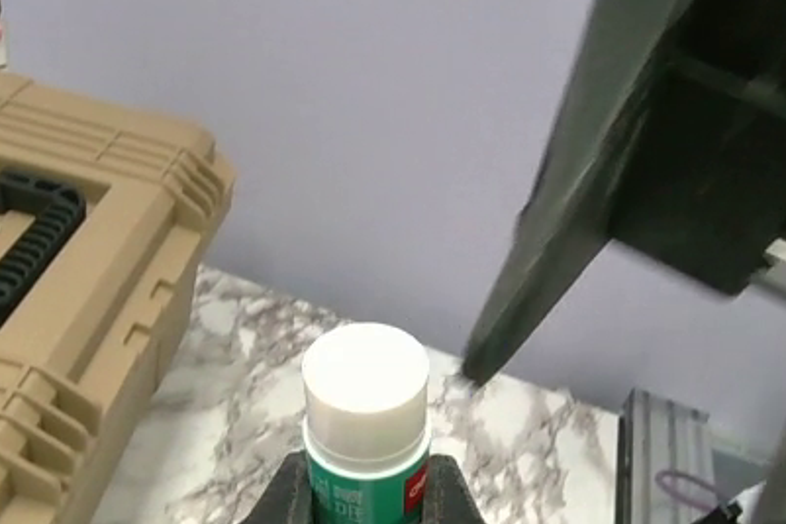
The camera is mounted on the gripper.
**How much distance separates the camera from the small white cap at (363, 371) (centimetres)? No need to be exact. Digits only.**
11

